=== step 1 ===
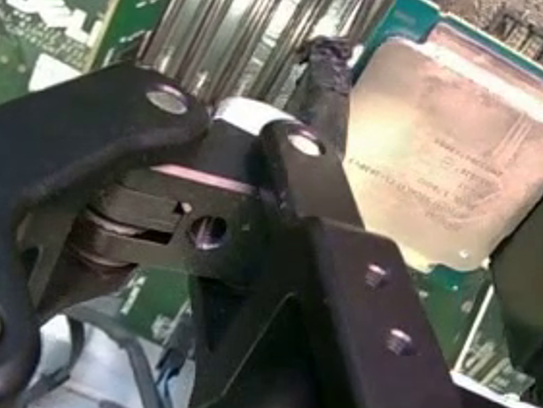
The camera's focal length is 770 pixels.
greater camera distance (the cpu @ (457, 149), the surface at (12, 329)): cpu @ (457, 149)
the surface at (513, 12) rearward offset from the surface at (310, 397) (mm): 100
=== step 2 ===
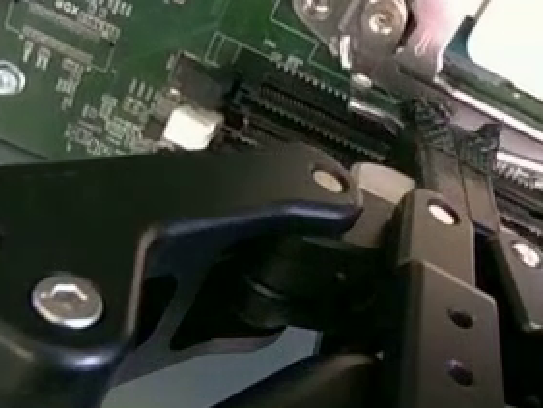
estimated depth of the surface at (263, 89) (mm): 159
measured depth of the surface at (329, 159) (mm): 118
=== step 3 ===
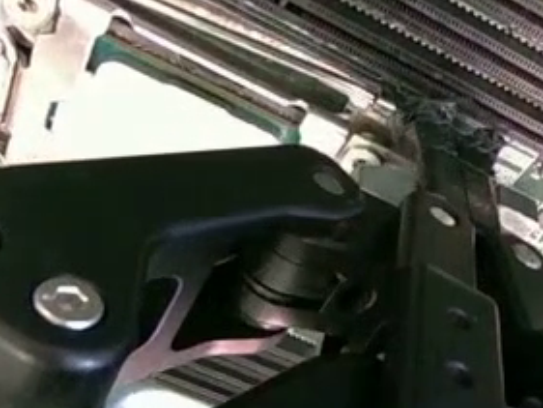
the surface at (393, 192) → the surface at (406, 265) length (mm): 35
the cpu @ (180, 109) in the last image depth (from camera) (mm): 153
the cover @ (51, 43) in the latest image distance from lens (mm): 150
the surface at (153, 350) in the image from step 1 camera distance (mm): 251
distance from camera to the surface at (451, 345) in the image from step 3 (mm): 84
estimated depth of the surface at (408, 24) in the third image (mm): 136
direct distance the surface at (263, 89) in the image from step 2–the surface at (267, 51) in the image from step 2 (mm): 8
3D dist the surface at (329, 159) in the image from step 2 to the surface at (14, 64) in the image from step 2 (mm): 85
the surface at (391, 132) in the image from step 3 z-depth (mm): 151
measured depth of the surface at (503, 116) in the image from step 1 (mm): 135
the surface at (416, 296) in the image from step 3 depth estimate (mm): 90
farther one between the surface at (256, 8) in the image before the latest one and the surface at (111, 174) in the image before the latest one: surface at (256, 8) in the image before the latest one
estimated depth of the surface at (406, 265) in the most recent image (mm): 98
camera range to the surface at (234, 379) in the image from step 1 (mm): 95
